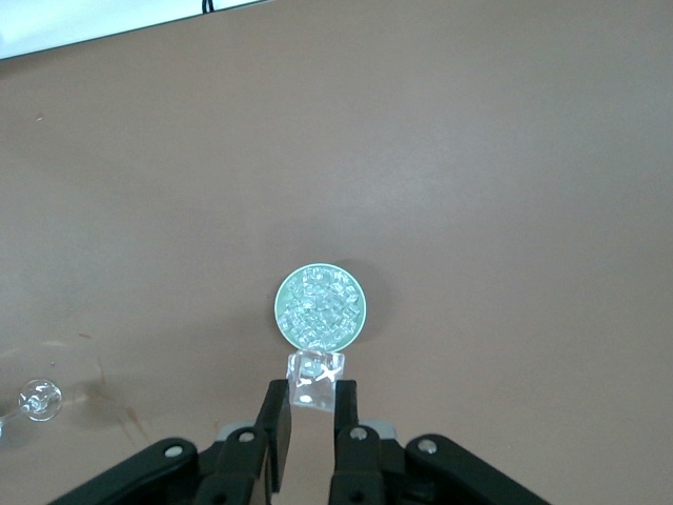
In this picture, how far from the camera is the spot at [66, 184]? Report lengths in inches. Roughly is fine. 25in
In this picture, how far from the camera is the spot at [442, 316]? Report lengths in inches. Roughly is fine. 25in
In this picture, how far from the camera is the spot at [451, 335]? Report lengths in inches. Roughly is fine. 25in
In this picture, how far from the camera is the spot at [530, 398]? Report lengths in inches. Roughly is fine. 26in
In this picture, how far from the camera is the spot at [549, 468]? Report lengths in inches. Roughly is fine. 26in
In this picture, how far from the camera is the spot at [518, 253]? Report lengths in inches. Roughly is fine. 25in
